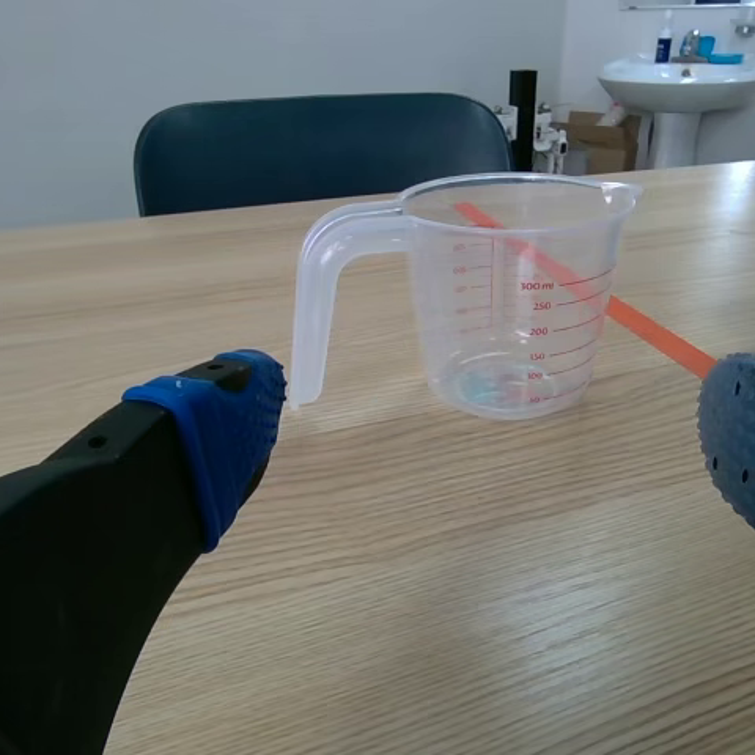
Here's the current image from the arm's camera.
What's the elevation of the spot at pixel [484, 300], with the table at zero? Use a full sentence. Measured up from the table, the spot at pixel [484, 300] is at 6.0 centimeters.
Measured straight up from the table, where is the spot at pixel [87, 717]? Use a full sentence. Measured up from the table, the spot at pixel [87, 717] is at 7.5 centimeters.
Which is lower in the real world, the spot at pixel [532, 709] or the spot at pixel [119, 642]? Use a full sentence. Of the spot at pixel [532, 709] and the spot at pixel [119, 642], the spot at pixel [532, 709] is lower.
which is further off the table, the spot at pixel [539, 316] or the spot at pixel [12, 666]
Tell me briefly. The one that's higher is the spot at pixel [12, 666].
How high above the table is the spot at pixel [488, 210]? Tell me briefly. The spot at pixel [488, 210] is 7.4 centimeters above the table.
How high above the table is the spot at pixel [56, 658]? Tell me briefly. The spot at pixel [56, 658] is 8.7 centimeters above the table.
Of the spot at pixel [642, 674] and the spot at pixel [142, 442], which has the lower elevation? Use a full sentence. Of the spot at pixel [642, 674] and the spot at pixel [142, 442], the spot at pixel [642, 674] is lower.
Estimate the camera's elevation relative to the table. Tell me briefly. The camera is 14.8 centimeters above the table.
